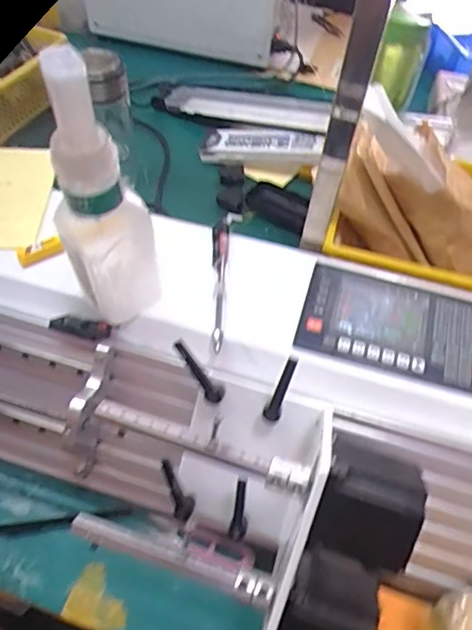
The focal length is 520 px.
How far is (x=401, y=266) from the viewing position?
53.4 cm

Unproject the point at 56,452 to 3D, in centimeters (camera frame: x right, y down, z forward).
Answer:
(-15.7, 12.0, 45.1)

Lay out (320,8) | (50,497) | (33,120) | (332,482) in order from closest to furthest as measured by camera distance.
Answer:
(332,482) → (50,497) → (33,120) → (320,8)

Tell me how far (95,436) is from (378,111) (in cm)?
36.2

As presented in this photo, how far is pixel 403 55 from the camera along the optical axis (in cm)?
69.0

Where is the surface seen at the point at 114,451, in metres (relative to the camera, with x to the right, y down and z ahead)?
(-0.104, 0.117, 0.445)

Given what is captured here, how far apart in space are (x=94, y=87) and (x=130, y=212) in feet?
0.99

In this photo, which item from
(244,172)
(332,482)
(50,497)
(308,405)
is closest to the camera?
(332,482)

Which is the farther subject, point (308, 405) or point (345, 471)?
point (308, 405)

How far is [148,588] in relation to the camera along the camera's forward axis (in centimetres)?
44.0

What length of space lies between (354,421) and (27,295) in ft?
0.97

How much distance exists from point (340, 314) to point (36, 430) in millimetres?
276

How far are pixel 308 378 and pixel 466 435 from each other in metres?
0.13

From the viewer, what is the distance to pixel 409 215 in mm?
576

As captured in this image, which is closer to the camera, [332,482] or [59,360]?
[332,482]

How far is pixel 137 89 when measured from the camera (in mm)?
827

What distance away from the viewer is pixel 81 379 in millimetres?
425

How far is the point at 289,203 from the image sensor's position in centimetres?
73.6

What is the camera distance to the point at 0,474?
0.48m

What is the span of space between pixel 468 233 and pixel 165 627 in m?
0.46

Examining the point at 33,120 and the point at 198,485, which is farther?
the point at 33,120

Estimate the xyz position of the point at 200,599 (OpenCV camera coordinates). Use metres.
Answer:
(-0.029, 0.236, 0.429)

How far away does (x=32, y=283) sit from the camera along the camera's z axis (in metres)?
0.45
